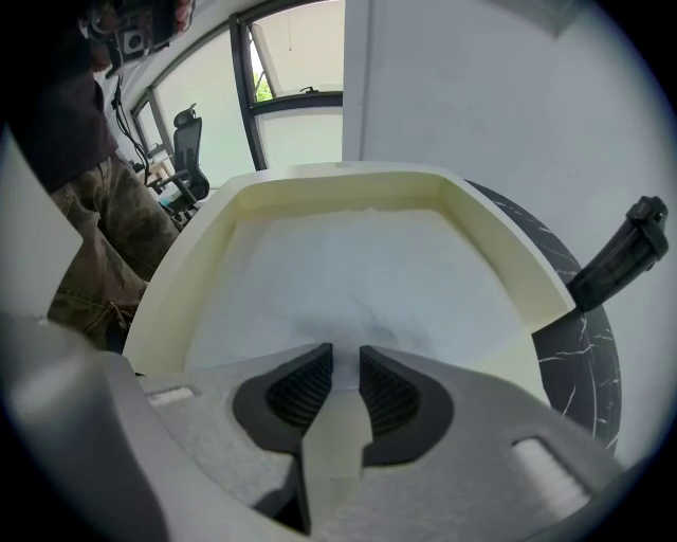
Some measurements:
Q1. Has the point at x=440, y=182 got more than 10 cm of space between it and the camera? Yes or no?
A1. yes

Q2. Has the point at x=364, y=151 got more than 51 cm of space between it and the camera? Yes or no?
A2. yes

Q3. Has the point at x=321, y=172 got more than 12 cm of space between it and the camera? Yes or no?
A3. yes

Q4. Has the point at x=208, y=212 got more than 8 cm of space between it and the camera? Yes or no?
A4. yes

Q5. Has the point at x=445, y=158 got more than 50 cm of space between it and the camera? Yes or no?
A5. yes

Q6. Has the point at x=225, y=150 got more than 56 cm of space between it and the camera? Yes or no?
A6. yes

